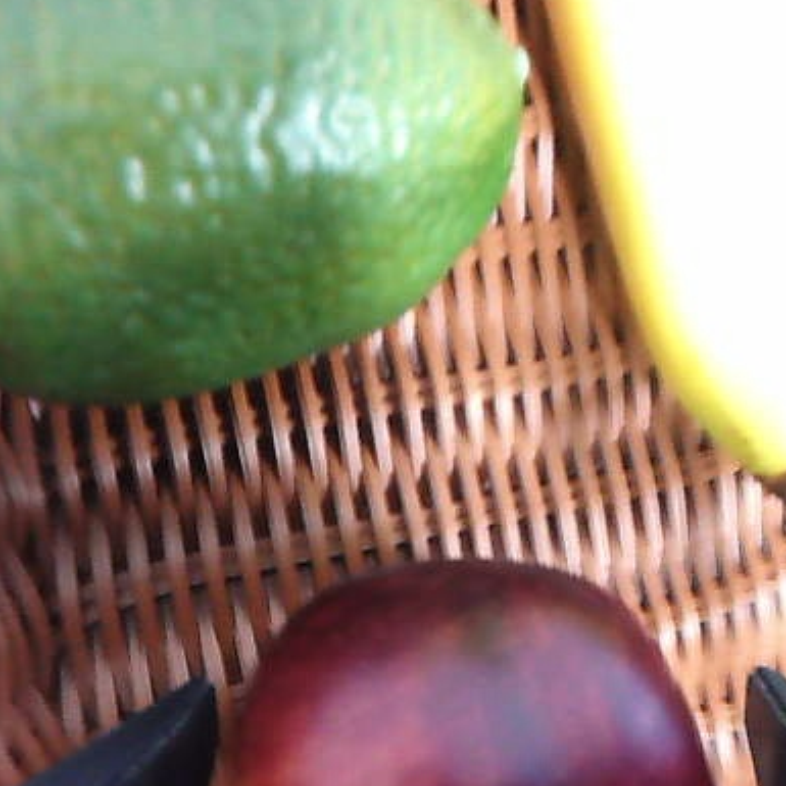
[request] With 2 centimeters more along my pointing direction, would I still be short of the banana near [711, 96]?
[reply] Yes.
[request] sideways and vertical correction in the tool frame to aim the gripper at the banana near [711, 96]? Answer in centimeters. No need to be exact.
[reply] Right by 3 centimeters / up by 8 centimeters.
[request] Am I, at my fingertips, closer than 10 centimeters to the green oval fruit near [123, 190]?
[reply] Yes.
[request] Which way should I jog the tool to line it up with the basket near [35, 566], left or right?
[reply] Left.
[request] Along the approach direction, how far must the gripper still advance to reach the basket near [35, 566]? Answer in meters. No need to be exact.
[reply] Roughly 0.02 meters.
